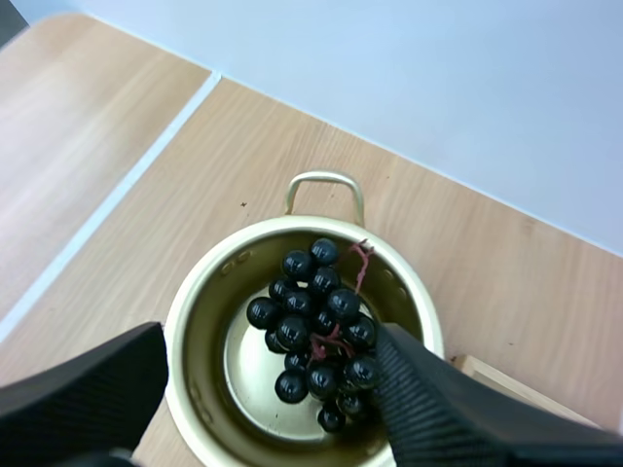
From the lens, the grapes at (316,322) is about 23 cm away.
The camera is separated from the pot at (196,303) by 23 cm.
The Euclidean distance from pixel (530,366) to the grapes at (316,322) measures 18 cm.
In the depth comparison of pixel (206,201) and pixel (530,366), the closer one is pixel (530,366).
The range from the camera to pixel (361,131) is 36 cm.
A straight line from pixel (361,131) to the pot at (196,303) would be 22 cm long.
